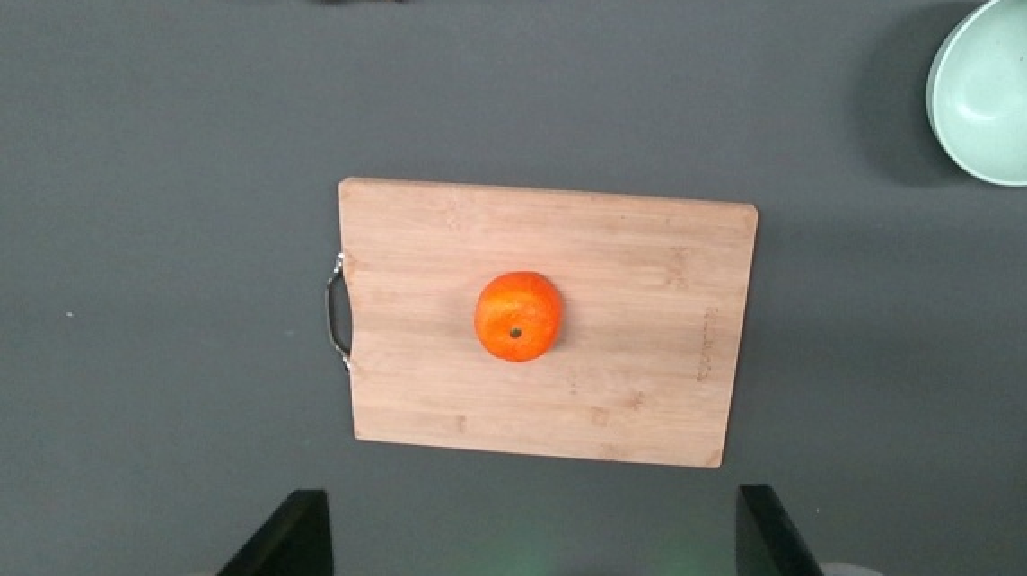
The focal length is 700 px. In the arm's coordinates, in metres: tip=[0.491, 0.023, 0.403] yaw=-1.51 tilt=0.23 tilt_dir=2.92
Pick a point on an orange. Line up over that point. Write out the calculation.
Orange: at (521, 302)
Where the gripper would land: (599, 189)
Error right in the picture: about -0.057 m
Error up in the picture: about -0.073 m
Picture right, in the arm's axes = (cos(yaw), sin(yaw)) = (cos(-1.51), sin(-1.51)) = (0.061, -0.998)
Picture up, in the arm's axes = (-sin(yaw), cos(yaw)) = (0.998, 0.061)
Move = error right * picture right + error up * picture up = -0.057 * (0.061, -0.998) + (-0.073) * (0.998, 0.061) = (-0.076, 0.052) m
Target = tip + move = (0.491, 0.023) + (-0.076, 0.052) = (0.415, 0.075) m
Distance to move = sqrt((-0.076)^2 + 0.052^2) = 0.092 m
Lined up to begin with (within 0.02 m)? 0.092 >= 0.02, so no
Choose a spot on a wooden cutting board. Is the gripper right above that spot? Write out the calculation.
Wooden cutting board: at (632, 386)
Where the gripper would land: (599, 189)
Error right in the picture: about 0.027 m
Error up in the picture: about -0.170 m
Picture right, in the arm's axes = (cos(yaw), sin(yaw)) = (cos(-1.51), sin(-1.51)) = (0.061, -0.998)
Picture up, in the arm's axes = (-sin(yaw), cos(yaw)) = (0.998, 0.061)
Move = error right * picture right + error up * picture up = 0.027 * (0.061, -0.998) + (-0.170) * (0.998, 0.061) = (-0.168, -0.037) m
Target = tip + move = (0.491, 0.023) + (-0.168, -0.037) = (0.323, -0.014) m
Distance to move = sqrt((-0.168)^2 + (-0.037)^2) = 0.172 m
Lined up (within 0.02 m)? 0.172 >= 0.02, so no
